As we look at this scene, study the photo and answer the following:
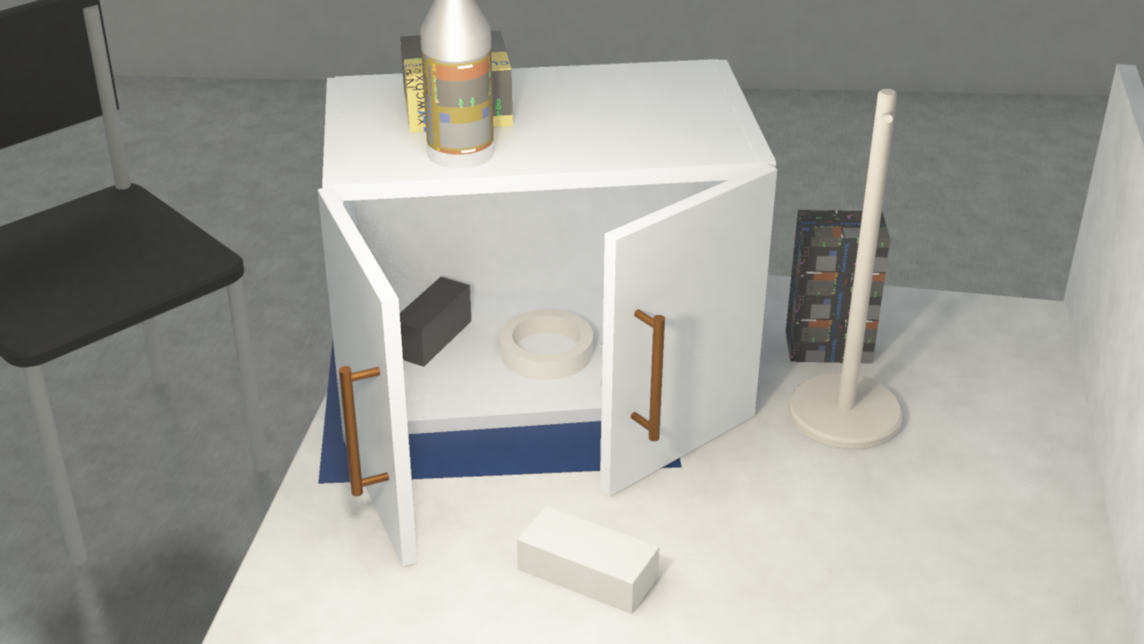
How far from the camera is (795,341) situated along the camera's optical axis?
167.6 cm

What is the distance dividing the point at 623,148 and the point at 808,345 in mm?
357

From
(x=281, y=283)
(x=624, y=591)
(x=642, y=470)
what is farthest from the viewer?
(x=281, y=283)

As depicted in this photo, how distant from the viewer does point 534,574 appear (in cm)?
140.5

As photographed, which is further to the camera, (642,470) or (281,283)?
(281,283)

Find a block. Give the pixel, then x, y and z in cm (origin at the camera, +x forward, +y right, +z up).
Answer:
(434, 320), at (164.6, -15.1, 0.1)

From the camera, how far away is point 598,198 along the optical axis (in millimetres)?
1722

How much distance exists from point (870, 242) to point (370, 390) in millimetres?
510

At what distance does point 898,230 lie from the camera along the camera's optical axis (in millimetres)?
3628

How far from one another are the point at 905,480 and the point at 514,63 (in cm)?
293.0

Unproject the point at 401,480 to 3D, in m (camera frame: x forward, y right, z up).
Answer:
(1.355, -0.154, -0.143)

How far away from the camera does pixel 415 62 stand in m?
1.485

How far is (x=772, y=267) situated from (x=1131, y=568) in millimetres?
2141

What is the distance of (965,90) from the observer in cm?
426.0

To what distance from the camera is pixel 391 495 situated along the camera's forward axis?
138.6 cm

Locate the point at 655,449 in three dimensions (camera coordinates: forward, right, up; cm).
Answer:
(151.2, 8.4, -12.8)

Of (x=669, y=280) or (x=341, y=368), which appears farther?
(x=669, y=280)

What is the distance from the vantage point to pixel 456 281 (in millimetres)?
1705
